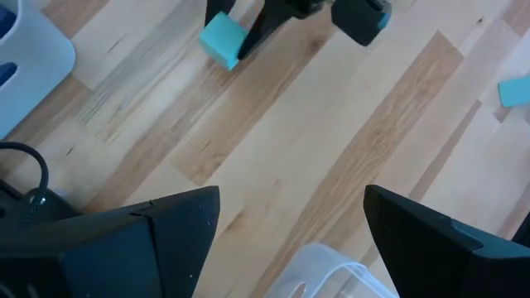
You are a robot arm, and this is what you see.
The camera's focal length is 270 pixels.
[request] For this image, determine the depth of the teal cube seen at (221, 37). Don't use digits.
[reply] Twenty-two centimetres.
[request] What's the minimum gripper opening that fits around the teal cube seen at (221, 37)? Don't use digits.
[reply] Three centimetres.
